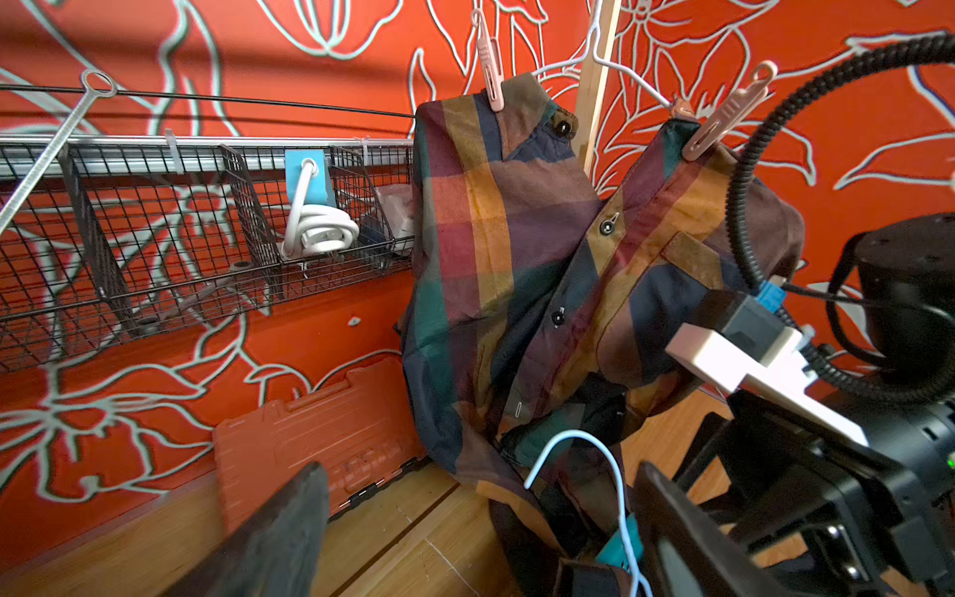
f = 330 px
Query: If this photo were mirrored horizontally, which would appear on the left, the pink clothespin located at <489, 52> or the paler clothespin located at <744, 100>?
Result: the paler clothespin
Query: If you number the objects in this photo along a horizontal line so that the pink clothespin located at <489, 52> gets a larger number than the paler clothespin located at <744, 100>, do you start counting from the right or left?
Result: right
